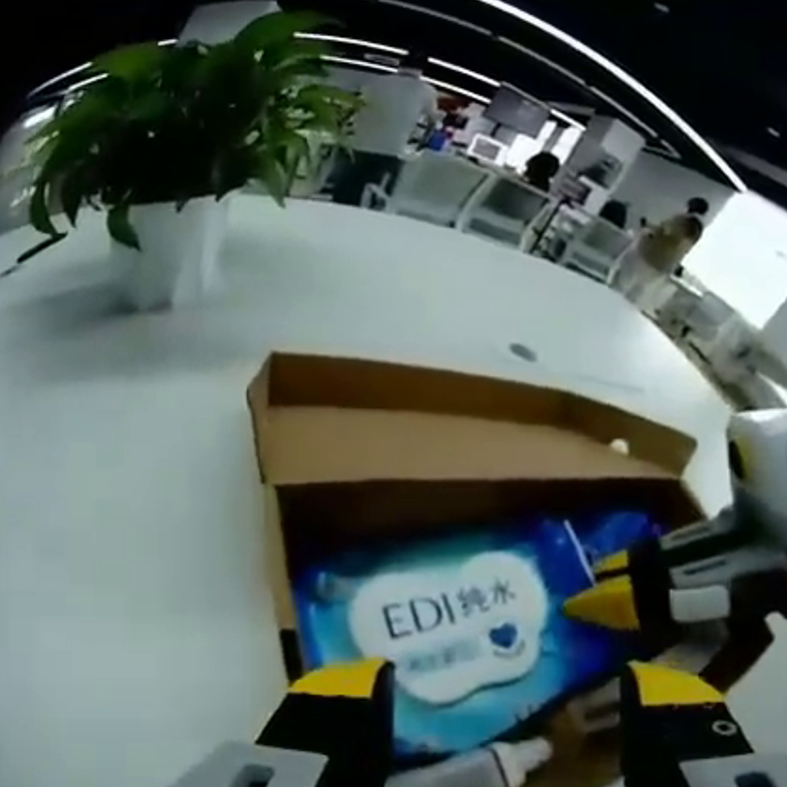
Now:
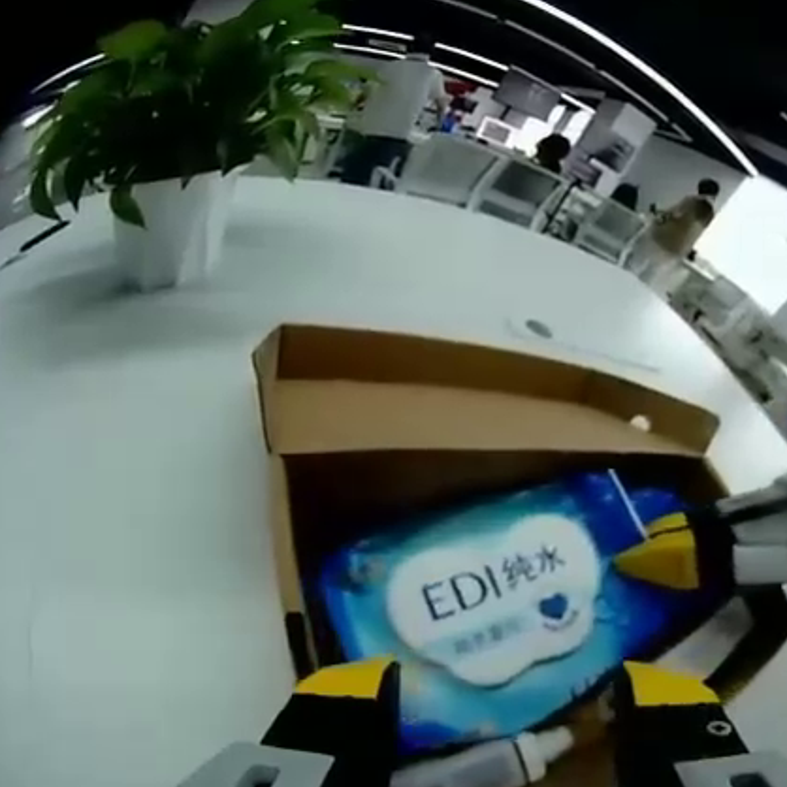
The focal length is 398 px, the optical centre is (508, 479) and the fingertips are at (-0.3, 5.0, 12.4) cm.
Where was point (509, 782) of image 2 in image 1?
out of view
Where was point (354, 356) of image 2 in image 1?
[342, 384]
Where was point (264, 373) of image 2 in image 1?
[256, 402]
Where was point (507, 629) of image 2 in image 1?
[458, 653]
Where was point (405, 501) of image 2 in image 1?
[389, 527]
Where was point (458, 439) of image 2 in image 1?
[438, 469]
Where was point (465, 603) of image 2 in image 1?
[422, 625]
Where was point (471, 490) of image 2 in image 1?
[449, 515]
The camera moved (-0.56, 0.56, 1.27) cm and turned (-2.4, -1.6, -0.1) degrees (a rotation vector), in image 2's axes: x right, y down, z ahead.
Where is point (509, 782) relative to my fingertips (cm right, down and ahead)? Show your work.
Same point in image 1: out of view, so can't triangulate
Depth ≈ 14.3 cm
Right of the camera ≈ 0.0 cm
Down from the camera ≈ 13.8 cm
From the fingertips = (right, down, depth) − fingertips = (0.0, 13.8, 14.3) − (-0.3, 5.0, 12.4) = (0.3, 8.8, 1.9) cm
Is that point where the fingertips would close? no
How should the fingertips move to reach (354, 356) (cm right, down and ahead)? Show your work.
Same point in image 1: (342, 384)
Lens distortion: too large to triangulate
Depth ≈ 26.9 cm
Right of the camera ≈ -11.4 cm
Down from the camera ≈ -9.1 cm
From the fingertips = (right, down, depth) − fingertips = (-11.4, -9.1, 26.9) − (-0.3, 5.0, 12.4) = (-11.1, -14.1, 14.5) cm
Is that point where the fingertips would close? no
